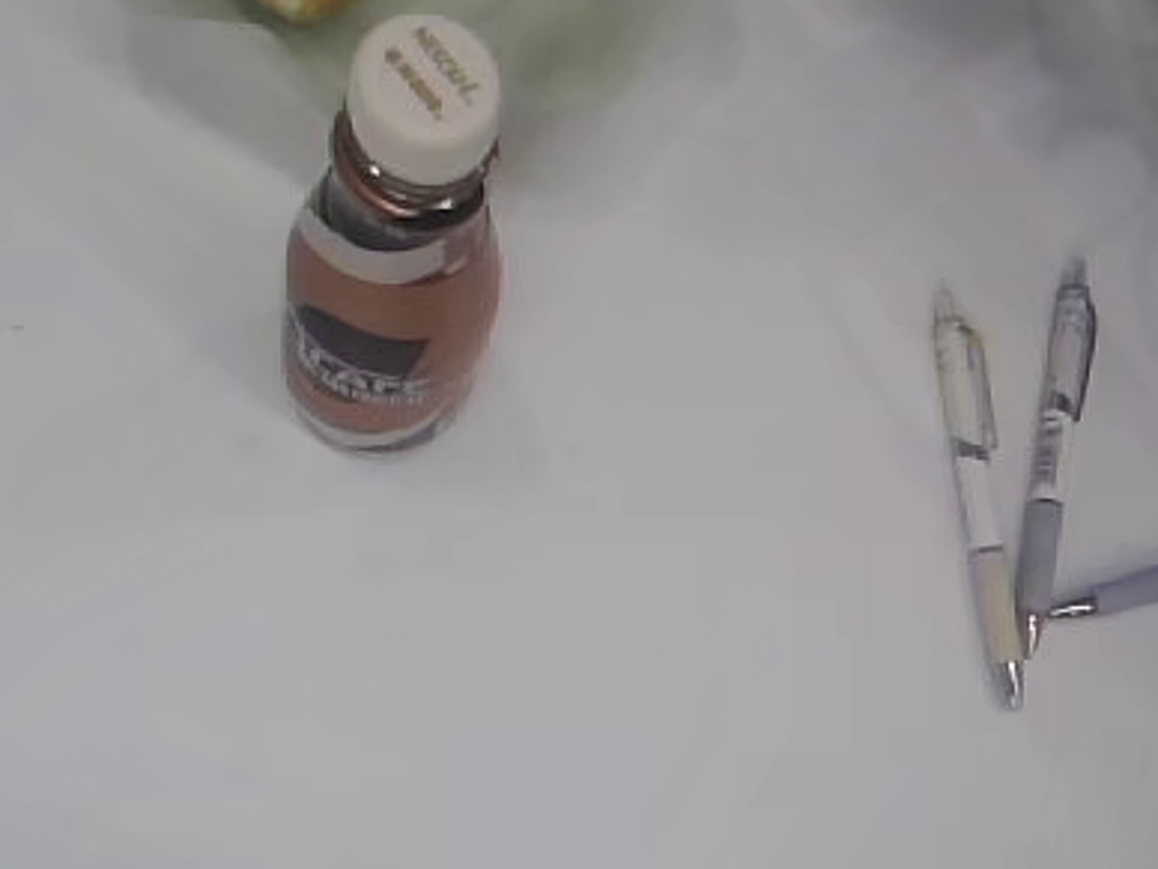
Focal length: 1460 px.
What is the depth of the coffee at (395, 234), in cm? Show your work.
True span ≈ 5.2 cm
Edge pixels: (290, 234), (493, 234)
Span in the image = 493 − 290 = 203 px
Depth = focal length × true span / span in the image = 1460 × 5.2 / 203 = 37.4 cm
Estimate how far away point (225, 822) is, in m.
0.427
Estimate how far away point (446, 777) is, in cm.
44.5
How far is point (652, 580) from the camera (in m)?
0.474
